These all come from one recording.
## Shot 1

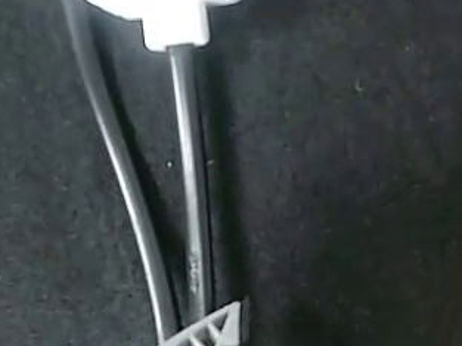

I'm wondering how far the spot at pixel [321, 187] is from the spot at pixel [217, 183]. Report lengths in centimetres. Estimated: 2.0 cm.
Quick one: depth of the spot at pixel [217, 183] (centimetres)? 13.0 cm.
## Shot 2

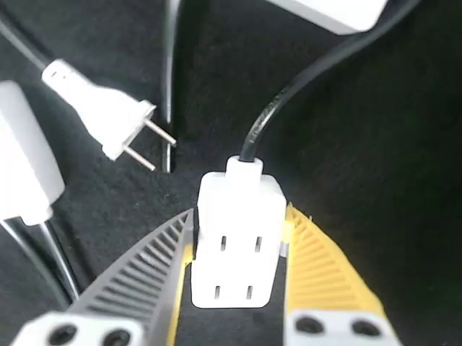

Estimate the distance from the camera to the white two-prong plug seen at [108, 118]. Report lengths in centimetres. Approximately 12.0 cm.
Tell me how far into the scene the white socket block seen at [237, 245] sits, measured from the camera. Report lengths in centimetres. Approximately 12.2 cm.
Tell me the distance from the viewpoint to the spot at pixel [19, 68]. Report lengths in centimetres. 12.1 cm, roughly.
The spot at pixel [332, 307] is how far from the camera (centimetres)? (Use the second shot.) It's about 8.2 cm away.
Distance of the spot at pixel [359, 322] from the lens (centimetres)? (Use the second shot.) Close to 7.4 cm.
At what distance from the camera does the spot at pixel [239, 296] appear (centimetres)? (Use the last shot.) Roughly 13.1 cm.
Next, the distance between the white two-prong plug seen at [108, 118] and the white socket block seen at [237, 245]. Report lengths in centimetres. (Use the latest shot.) Around 6.7 cm, point to point.
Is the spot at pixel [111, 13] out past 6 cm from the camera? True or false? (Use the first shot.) true
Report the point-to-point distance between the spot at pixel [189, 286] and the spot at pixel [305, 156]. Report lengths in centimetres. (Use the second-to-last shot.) Around 3.3 cm, point to point.
